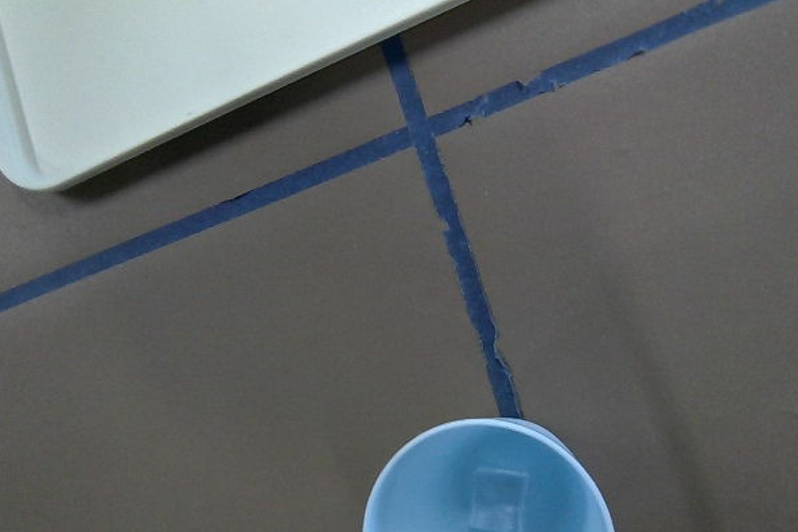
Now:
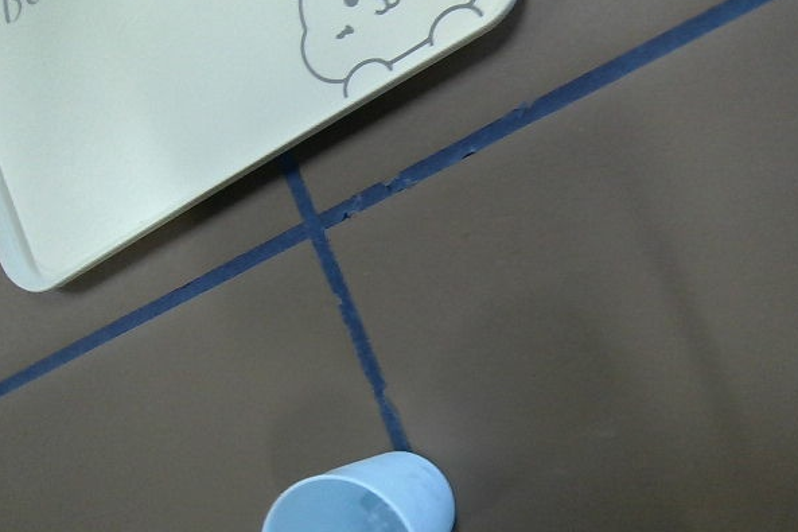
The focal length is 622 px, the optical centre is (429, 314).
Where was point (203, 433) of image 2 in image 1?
[242, 384]
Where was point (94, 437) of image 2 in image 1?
[90, 383]
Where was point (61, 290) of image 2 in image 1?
[66, 194]
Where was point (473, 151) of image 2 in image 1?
[642, 50]
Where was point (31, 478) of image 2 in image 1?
out of view
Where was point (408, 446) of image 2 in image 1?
[520, 413]
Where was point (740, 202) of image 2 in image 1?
out of view
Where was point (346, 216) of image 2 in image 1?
[466, 121]
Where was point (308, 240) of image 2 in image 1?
[412, 148]
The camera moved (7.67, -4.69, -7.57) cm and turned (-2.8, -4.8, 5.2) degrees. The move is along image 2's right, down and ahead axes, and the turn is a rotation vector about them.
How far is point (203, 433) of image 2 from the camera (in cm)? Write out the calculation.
Match in image 1: (242, 384)
Lens distortion: small
Without the rotation = (242, 384) rotated by (2.8, 4.8, -5.2) degrees = (304, 366)
Parallax in x = 304 − 203 = 101 px
Pixels from centre = 304 − 429 = -125 px
Depth = (focal length × move right − pixels from centre × move ahead) / parallax = (622 × 7.67 − (-125) × (-7.57)) / 101 = (4770.74 − 946.25) / 101 = 3824.49 / 101 = 37.9 cm
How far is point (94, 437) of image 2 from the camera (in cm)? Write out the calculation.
Match in image 1: (90, 383)
Lens distortion: small
Without the rotation = (90, 383) rotated by (2.8, 4.8, -5.2) degrees = (162, 377)
Parallax in x = 162 − 94 = 68 px
Pixels from centre = 162 − 429 = -267 px
Depth = (focal length × move right − pixels from centre × move ahead) / parallax = (622 × 7.67 − (-267) × (-7.57)) / 68 = (4770.74 − 2021.19) / 68 = 2749.55 / 68 = 40.4 cm
